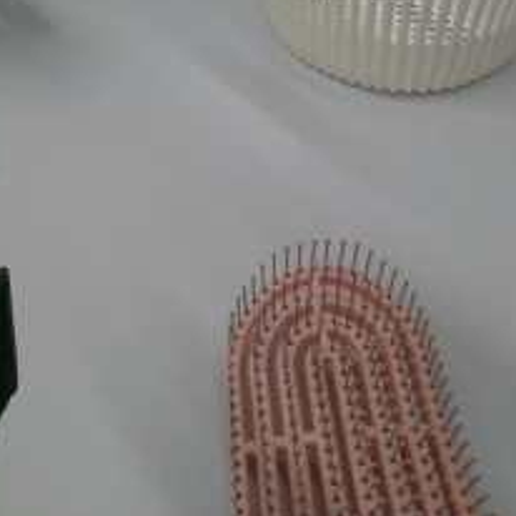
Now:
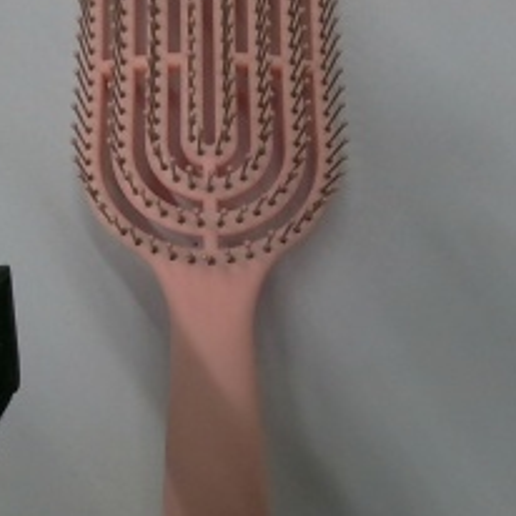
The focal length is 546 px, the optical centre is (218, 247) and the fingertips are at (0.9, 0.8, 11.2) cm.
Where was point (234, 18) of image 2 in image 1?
[357, 395]
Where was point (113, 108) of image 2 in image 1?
[261, 486]
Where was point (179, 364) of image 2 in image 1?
out of view
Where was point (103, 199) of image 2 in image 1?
out of view
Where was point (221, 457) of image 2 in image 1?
out of view
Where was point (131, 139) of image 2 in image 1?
[280, 514]
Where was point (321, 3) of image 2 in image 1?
[428, 371]
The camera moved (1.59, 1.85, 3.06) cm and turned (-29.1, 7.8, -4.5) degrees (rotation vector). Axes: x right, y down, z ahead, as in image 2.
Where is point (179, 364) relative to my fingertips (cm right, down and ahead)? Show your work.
In image 1: out of view, so can't triangulate
Depth by eye: about 12.9 cm
Right of the camera = (x - centre x) * depth / focal length = (179 - 218) * 12.9 / 546 = -0.9 cm
Down from the camera = (y - centre y) * depth / focal length = (364 - 247) * 12.9 / 546 = 2.8 cm
Offset = (right, down, depth) - fingertips = (-0.9, 2.8, 12.9) - (0.9, 0.8, 11.2) = (-1.8, 2.0, 1.7) cm
Between the fingers? no
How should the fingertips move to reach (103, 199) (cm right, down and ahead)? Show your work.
In image 1: out of view, so can't triangulate
Depth by eye: about 14.0 cm
Right of the camera = (x - centre x) * depth / focal length = (103 - 218) * 14.0 / 546 = -2.9 cm
Down from the camera = (y - centre y) * depth / focal length = (199 - 247) * 14.0 / 546 = -1.2 cm
Offset = (right, down, depth) - fingertips = (-2.9, -1.2, 14.0) - (0.9, 0.8, 11.2) = (-3.8, -2.0, 2.8) cm
Between the fingers? no
